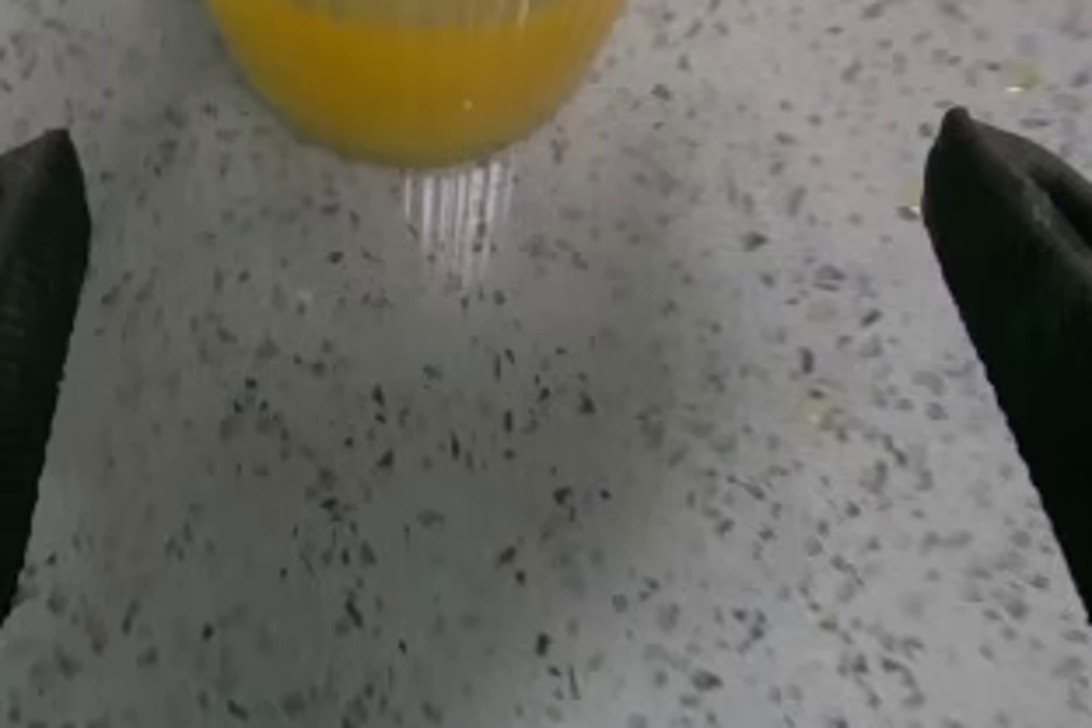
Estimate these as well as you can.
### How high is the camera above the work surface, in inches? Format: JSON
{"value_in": 7.4}

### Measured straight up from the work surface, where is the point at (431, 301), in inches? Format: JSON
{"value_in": 0.0}

